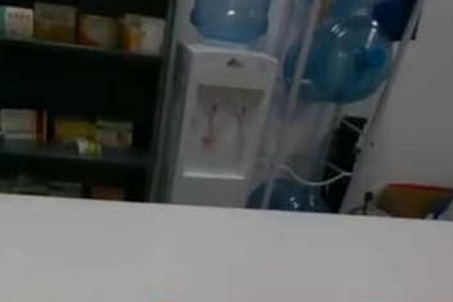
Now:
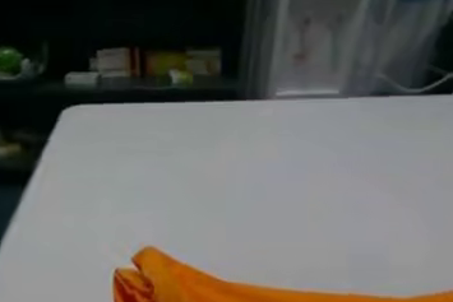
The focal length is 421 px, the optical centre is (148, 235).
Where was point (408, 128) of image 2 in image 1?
[295, 255]
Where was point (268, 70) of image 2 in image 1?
[177, 151]
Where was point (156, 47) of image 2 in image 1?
[66, 113]
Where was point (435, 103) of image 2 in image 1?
[325, 224]
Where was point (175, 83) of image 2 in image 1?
[82, 153]
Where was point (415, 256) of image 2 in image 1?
out of view
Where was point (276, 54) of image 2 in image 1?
[184, 135]
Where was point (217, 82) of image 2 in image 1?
[127, 155]
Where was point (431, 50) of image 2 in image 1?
[328, 148]
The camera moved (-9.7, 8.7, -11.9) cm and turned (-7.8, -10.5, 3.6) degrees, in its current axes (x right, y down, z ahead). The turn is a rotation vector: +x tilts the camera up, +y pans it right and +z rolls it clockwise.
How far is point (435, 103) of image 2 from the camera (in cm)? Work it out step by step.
Same point in image 1: (325, 224)
Lens distortion: too large to triangulate
Depth by eye ≈ 58.5 cm
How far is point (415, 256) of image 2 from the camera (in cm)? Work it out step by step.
Same point in image 1: out of view, so can't triangulate
Depth by eye ≈ 34.2 cm
